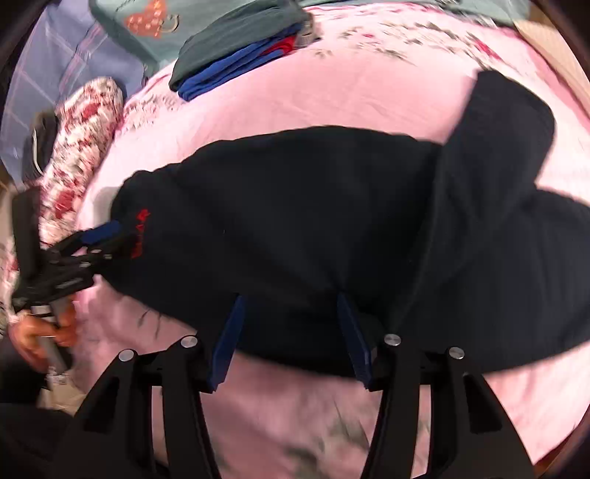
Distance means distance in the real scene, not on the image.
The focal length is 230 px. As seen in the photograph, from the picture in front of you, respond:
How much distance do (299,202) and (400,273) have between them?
0.07 meters

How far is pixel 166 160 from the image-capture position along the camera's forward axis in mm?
222

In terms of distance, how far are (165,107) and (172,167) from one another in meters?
0.21

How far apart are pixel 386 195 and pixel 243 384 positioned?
5.30 inches

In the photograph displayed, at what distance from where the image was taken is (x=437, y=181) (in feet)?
0.36

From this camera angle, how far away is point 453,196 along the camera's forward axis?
10.8 cm

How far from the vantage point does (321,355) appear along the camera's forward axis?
0.10 metres

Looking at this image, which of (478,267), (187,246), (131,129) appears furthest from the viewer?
(131,129)

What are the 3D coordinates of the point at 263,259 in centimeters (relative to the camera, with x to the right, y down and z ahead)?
(-1.7, 1.1, 13.1)

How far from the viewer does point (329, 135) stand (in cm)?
13.8

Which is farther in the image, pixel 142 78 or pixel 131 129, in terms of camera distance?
pixel 142 78

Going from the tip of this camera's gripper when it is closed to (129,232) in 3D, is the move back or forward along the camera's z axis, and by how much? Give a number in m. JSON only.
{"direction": "forward", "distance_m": 0.051}

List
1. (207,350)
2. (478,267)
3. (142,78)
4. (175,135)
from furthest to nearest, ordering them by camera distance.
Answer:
(142,78) > (175,135) > (478,267) > (207,350)

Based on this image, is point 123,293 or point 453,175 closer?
point 453,175

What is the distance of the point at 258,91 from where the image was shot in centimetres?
21.3

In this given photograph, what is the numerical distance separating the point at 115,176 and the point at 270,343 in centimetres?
34.5

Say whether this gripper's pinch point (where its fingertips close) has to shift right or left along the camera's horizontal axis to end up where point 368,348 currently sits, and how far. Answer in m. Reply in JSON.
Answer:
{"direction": "right", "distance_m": 0.025}

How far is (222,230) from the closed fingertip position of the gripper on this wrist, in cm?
6.7

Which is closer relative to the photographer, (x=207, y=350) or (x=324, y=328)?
(x=207, y=350)

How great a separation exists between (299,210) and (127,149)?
0.35 metres

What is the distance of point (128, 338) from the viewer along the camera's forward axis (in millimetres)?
142

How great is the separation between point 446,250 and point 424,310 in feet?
0.11

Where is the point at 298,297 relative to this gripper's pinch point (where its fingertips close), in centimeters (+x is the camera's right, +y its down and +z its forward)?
(0.2, -0.6, -1.0)

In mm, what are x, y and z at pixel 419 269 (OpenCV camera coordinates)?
(65, 15, 101)

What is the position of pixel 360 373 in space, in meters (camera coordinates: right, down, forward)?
(0.024, 0.048, 0.068)

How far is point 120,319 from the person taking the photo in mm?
152

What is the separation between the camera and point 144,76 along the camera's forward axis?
0.40 m
